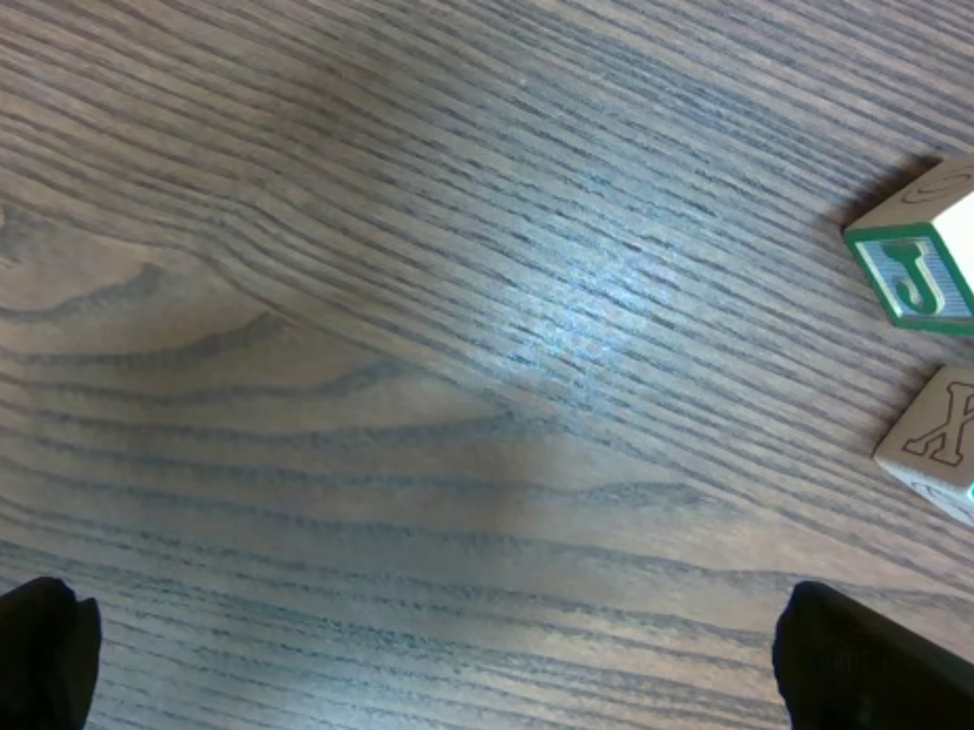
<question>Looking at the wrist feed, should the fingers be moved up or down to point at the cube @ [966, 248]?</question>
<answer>Up.</answer>
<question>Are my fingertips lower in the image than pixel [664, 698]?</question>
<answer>No.</answer>
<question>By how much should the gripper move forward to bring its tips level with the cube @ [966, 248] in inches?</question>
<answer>2.5 inches.</answer>
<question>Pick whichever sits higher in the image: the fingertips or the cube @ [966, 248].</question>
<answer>The cube @ [966, 248].</answer>
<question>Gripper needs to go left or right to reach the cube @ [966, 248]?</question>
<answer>Right.</answer>
